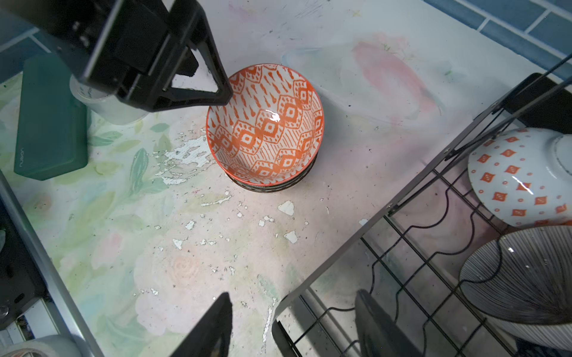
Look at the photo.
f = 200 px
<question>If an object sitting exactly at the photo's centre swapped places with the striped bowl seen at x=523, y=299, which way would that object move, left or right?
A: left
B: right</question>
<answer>B</answer>
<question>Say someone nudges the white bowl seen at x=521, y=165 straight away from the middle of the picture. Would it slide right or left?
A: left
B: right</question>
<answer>B</answer>
